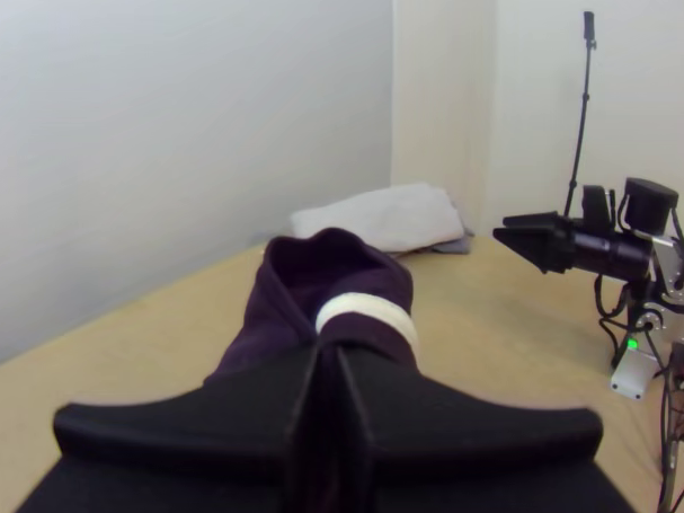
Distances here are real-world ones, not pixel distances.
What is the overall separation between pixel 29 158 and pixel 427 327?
0.68m

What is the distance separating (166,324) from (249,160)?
16.79 inches

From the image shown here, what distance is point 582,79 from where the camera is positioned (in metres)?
1.42

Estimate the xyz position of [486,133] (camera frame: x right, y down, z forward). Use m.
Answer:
(0.728, -0.611, 1.790)

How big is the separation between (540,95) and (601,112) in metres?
0.32

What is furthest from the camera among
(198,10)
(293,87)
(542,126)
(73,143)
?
(542,126)

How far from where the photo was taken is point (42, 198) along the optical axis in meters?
0.50

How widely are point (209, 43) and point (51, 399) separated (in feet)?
2.19

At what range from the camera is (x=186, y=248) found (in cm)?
76.3

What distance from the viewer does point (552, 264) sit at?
0.46m

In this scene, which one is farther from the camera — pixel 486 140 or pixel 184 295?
pixel 486 140

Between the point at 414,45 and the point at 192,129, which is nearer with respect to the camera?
the point at 192,129

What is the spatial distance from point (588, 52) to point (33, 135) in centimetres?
150.9

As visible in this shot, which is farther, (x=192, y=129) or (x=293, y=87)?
(x=293, y=87)

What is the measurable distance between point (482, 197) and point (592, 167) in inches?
25.16

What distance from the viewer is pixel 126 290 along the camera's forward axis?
26.75 inches

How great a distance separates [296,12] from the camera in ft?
2.52

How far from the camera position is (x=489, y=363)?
47.5 centimetres

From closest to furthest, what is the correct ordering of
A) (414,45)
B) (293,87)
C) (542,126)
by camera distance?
(293,87)
(414,45)
(542,126)

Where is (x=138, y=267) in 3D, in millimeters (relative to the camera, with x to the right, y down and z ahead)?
(-397, 23, 686)

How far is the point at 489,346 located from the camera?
0.51m

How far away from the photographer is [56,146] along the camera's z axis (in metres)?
0.49

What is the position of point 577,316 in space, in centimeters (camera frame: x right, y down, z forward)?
(39.3, 10.0, 55.9)
